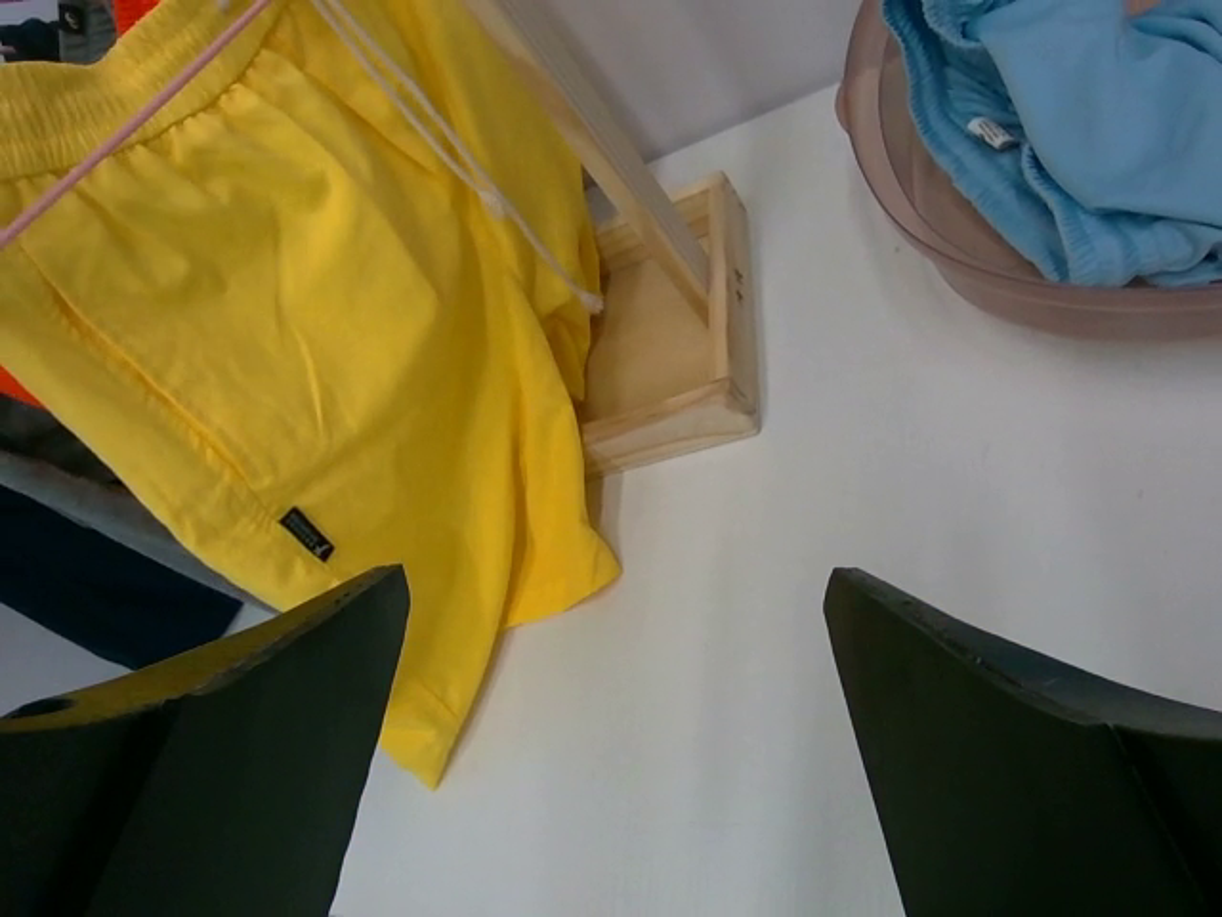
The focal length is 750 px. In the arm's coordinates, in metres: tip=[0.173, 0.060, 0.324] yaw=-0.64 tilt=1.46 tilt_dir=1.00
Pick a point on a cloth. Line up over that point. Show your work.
Cloth: pixel (1100, 190)
Going straight down, the gripper lands at: (944, 800)
Error right in the picture ≈ 0.170 m
Error up in the picture ≈ 0.302 m
Picture right, in the arm's axes = (cos(yaw), sin(yaw)) = (cos(-0.64), sin(-0.64)) = (0.802, -0.597)
Picture up, in the arm's axes = (-sin(yaw), cos(yaw)) = (0.597, 0.802)
Move = error right * picture right + error up * picture up = 0.170 * (0.802, -0.597) + 0.302 * (0.597, 0.802) = (0.317, 0.141) m
New position = tip + move = (0.173, 0.060) + (0.317, 0.141) = (0.490, 0.201) m
Length of the move = sqrt(0.317^2 + 0.141^2) = 0.347 m
Lined up already (within 0.02 m)? 0.347 >= 0.02, so no
